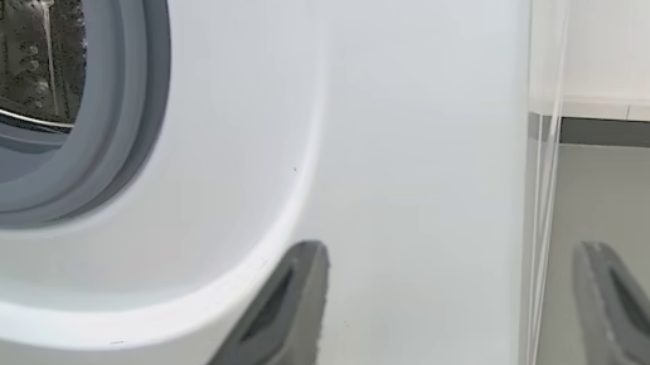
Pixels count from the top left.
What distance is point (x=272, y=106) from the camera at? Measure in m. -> 0.252 m.
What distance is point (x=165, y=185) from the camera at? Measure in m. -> 0.309 m.
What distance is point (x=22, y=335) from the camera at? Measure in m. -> 0.417 m.
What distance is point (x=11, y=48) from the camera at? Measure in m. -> 0.644 m.
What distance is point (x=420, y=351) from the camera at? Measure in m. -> 0.293 m.
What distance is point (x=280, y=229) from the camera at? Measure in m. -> 0.276 m.
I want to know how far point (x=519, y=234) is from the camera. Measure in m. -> 0.228 m.
